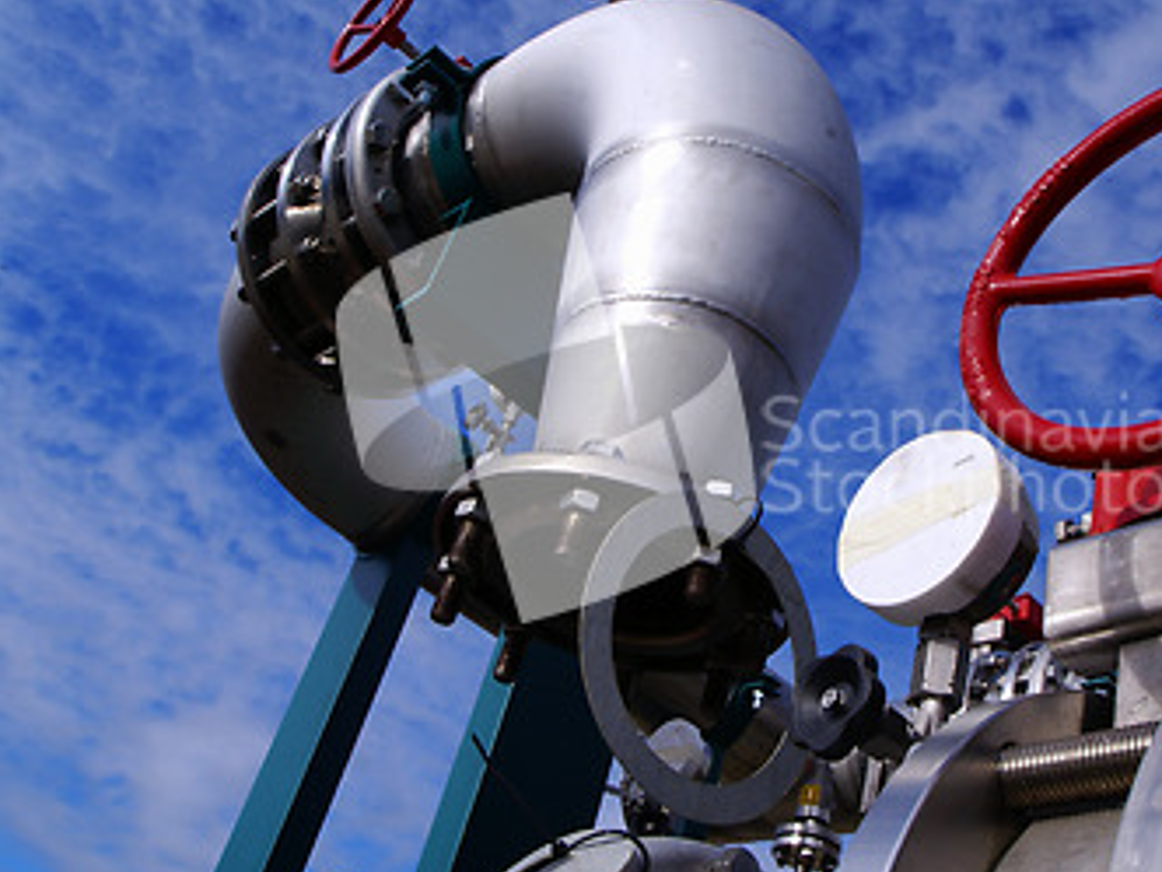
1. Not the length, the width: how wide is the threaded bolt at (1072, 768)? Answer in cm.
Around 2.7 centimeters
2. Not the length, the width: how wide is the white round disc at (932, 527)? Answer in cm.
Around 9.4 centimeters
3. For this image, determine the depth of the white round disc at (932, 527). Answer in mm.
Around 1116 millimeters
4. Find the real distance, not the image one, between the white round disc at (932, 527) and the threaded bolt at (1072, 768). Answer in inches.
Around 12.2 inches
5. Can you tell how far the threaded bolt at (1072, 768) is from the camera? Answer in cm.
Around 82.1 centimeters
